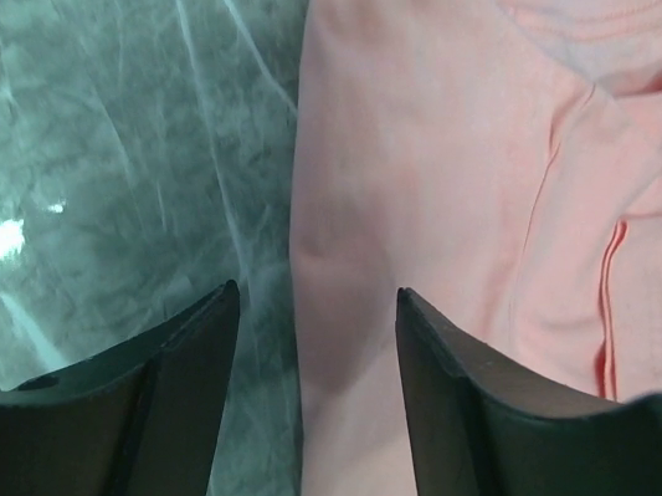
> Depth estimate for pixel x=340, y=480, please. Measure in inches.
Around 7.0 inches
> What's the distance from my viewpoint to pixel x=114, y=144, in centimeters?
Around 13.4 centimeters
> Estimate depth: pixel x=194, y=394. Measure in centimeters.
Around 10.5 centimeters
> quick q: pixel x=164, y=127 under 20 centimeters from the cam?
Yes
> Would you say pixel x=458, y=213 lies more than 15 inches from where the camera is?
No
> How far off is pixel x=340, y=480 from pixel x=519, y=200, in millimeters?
Around 128 millimeters
